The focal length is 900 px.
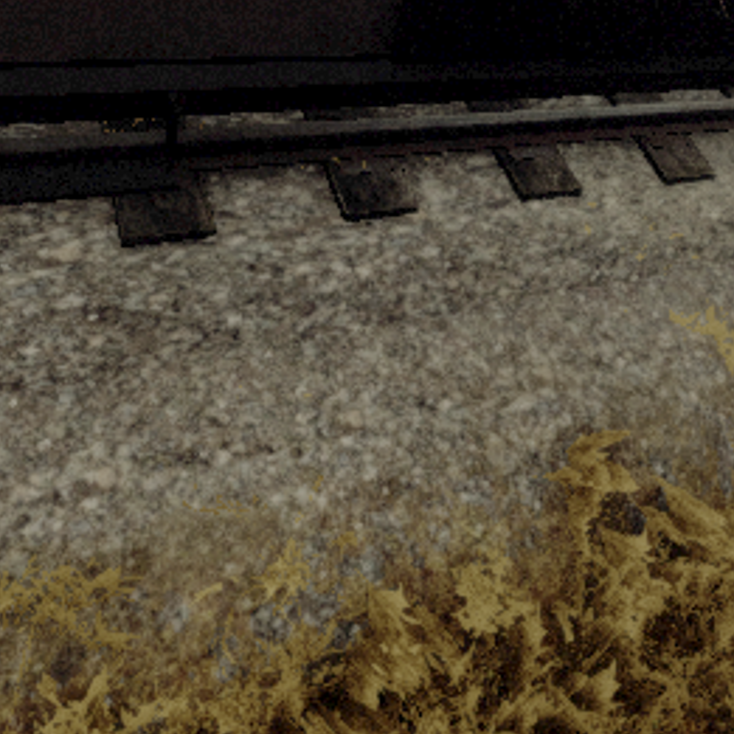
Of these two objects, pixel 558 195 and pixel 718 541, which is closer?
pixel 718 541

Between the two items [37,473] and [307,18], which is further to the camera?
[37,473]

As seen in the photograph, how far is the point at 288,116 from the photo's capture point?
5.15 metres

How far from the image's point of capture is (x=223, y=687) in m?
3.92

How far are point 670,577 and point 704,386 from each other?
1.03 m

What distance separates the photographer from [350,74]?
3472mm

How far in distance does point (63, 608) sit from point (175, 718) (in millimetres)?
604

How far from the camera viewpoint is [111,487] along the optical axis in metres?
3.99

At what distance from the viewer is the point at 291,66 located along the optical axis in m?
3.44

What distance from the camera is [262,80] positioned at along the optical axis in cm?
337

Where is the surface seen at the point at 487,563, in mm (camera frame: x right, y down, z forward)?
(570, 846, 4228)

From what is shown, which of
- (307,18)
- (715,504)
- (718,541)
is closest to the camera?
(307,18)

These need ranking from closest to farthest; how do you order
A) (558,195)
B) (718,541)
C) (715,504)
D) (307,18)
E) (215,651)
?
(307,18) → (215,651) → (718,541) → (715,504) → (558,195)

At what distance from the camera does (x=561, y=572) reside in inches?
171

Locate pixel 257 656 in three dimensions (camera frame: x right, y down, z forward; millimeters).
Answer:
(-361, 1065, 3952)

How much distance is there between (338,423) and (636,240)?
82.7 inches

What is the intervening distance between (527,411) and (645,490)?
717mm

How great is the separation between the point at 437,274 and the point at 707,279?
5.61 ft

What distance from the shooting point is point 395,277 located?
4672mm

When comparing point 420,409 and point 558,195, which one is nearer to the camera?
point 420,409

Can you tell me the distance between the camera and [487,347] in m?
4.63

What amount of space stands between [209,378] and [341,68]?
1547 millimetres

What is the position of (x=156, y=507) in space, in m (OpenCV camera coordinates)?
(-0.76, 0.50, 3.98)
